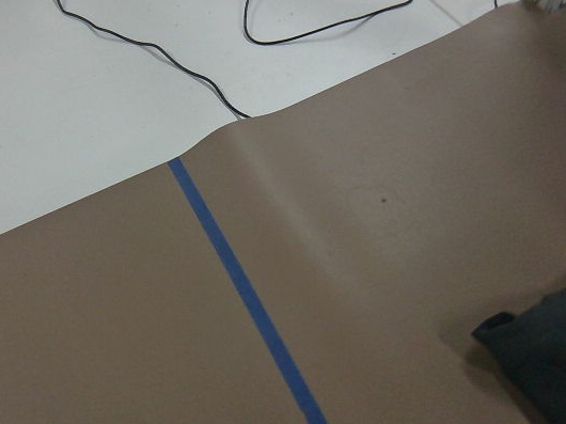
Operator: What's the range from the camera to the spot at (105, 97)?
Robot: 57.0 cm.
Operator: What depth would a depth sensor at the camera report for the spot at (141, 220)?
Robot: 36.3 cm.
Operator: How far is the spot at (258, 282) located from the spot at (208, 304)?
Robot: 3.7 cm.
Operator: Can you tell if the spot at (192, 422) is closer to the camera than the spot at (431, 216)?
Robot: Yes.
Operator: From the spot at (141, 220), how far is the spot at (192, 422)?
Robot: 14.6 cm.
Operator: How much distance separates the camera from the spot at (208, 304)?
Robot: 33.0 cm.
